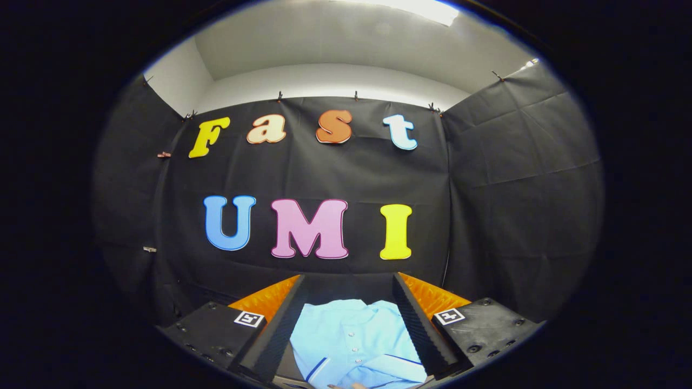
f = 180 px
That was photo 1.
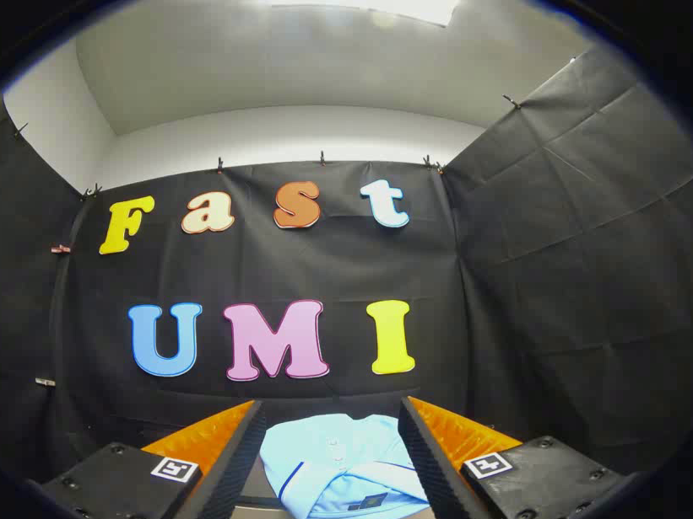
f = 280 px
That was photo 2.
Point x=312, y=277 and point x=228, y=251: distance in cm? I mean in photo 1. approximately 44.5 cm
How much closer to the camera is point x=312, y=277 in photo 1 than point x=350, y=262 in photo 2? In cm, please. 32.3 cm
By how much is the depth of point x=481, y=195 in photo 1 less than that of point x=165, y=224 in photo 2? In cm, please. 35.2 cm
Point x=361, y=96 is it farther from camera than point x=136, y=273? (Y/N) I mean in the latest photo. Y
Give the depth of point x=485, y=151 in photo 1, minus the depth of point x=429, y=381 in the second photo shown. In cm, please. -23.8 cm
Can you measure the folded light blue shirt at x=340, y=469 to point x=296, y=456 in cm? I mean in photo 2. approximately 7.7 cm
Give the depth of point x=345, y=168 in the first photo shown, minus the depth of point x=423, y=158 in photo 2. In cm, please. -55.4 cm
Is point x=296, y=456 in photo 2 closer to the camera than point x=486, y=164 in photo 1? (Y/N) Y
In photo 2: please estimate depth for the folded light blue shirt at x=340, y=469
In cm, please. approximately 26.9 cm
